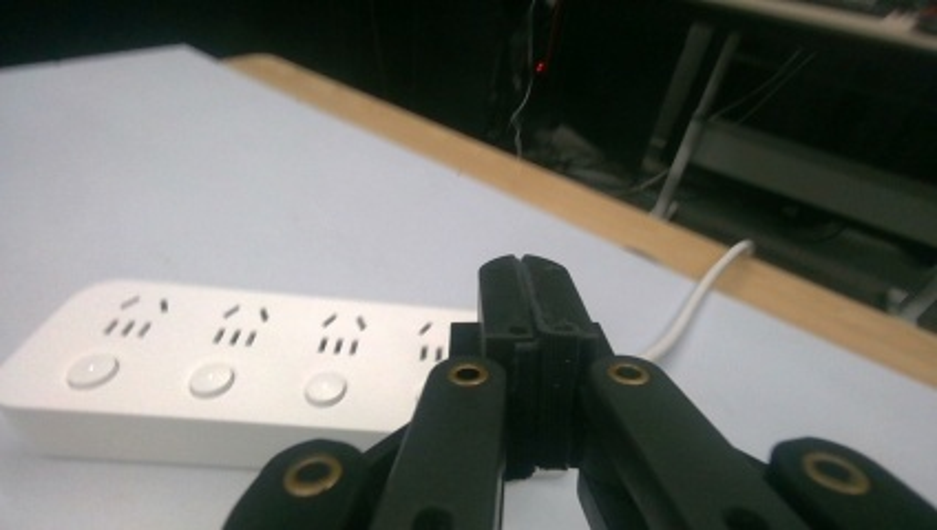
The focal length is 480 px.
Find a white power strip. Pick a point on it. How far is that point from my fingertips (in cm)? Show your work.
Where the fingertips would meet: at (506, 292), depth ~ 11.2 cm
White power strip: at (180, 374), depth ~ 18.2 cm
Forward = object depth - fingertip depth = 18.2 - 11.2 = 7.0 cm
Right of the fingertips ~ -11.9 cm
Down from the fingertips ~ 3.5 cm
Straight-line distance = sqrt(forward**2 + right**2 + down**2) = sqrt(7.0**2 + (-11.9)**2 + 3.5**2) = 14.2 cm
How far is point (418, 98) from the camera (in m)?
1.740
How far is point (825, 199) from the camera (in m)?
1.533
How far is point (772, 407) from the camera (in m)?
0.249
